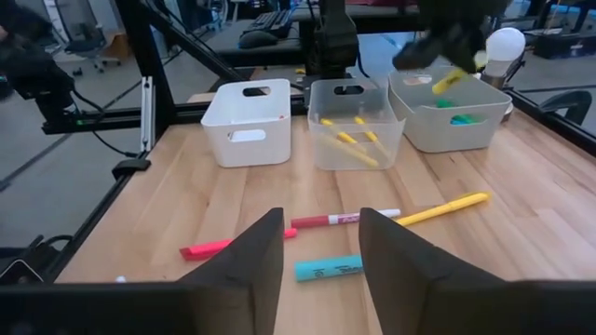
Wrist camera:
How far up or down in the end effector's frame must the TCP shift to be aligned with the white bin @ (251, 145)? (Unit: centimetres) The gripper's vertical error to the white bin @ (251, 145), expressed in its own frame, is 7.3 cm down.
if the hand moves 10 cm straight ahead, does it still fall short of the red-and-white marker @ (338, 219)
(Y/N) Y
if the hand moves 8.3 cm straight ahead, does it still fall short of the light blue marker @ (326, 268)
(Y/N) Y
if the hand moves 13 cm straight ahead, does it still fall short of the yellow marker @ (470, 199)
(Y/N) Y
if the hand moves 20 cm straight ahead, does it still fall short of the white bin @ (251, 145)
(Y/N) Y
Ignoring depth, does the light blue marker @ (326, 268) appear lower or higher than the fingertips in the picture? In the picture, the light blue marker @ (326, 268) appears lower than the fingertips.
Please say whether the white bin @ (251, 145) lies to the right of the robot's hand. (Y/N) N
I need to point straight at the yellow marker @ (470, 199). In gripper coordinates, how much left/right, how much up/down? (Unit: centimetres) To center the yellow marker @ (470, 199) on the tool axis, the gripper moves 20.7 cm to the right and 11.1 cm down.
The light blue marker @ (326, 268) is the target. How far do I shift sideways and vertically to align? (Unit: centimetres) To aim the arm at the light blue marker @ (326, 268), jog it 2.0 cm to the right and 14.4 cm down.
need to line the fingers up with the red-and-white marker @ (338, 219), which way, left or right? Relative to the gripper, the red-and-white marker @ (338, 219) is on the right.
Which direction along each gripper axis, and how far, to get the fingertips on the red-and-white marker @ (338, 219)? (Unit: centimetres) The fingertips will meet the red-and-white marker @ (338, 219) after a gripper-frame move of 4.1 cm to the right, 12.9 cm down and 22.7 cm forward.
